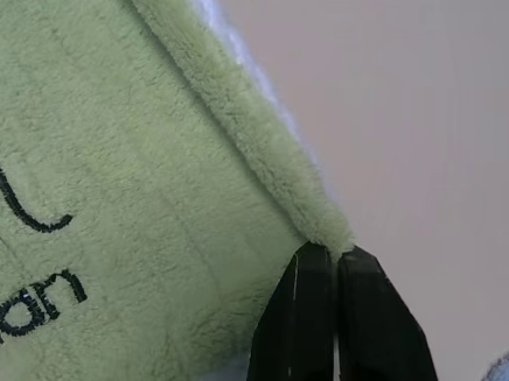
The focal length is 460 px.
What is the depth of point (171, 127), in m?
0.13
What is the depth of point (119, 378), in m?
0.12
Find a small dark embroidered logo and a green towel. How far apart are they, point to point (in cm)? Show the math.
Small dark embroidered logo: pixel (2, 325), depth: about 11.4 cm
Green towel: pixel (119, 195), depth: about 12.5 cm
Gap across the image: about 4.2 cm
Depth gap = 12.5 - 11.4 = 1.1 cm
Straight-line distance = sqrt(gap across the image^2 + depth gap^2) = sqrt(4.2^2 + 1.1^2) = 4.3 cm
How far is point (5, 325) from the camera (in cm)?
11.4
